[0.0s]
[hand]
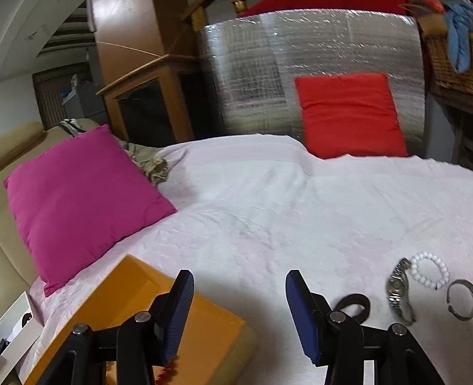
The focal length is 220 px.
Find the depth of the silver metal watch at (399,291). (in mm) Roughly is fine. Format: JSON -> {"result_mm": 189}
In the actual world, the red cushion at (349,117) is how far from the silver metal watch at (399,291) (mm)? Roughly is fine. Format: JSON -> {"result_mm": 675}
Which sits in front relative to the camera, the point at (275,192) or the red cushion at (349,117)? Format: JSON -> {"result": "point at (275,192)"}
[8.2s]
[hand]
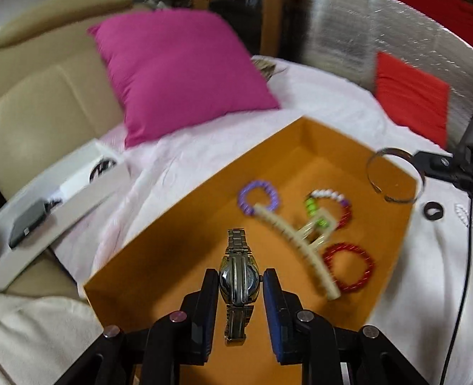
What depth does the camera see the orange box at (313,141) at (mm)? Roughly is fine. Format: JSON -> {"result_mm": 331}
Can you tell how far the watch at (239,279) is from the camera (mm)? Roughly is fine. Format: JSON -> {"result_mm": 108}
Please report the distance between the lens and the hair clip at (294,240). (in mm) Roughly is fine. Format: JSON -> {"result_mm": 207}
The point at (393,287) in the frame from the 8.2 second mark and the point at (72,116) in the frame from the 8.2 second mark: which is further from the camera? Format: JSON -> {"result": "point at (72,116) in the frame from the 8.2 second mark"}
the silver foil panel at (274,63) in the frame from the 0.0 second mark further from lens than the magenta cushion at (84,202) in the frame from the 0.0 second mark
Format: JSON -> {"result": true}
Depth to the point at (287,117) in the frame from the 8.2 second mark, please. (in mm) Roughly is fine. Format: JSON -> {"result_mm": 491}
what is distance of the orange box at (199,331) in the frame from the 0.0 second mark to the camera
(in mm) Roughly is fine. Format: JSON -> {"result_mm": 205}
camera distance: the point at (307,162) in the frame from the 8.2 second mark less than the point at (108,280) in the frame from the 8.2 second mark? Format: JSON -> {"result": false}
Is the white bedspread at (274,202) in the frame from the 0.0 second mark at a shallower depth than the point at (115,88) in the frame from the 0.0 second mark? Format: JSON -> {"result": true}
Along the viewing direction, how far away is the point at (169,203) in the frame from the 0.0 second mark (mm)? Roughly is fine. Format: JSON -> {"result_mm": 537}
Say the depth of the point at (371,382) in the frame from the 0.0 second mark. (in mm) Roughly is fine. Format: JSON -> {"result_mm": 117}
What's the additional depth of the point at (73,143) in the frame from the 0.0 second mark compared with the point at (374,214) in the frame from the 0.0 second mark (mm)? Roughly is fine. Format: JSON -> {"result_mm": 131}
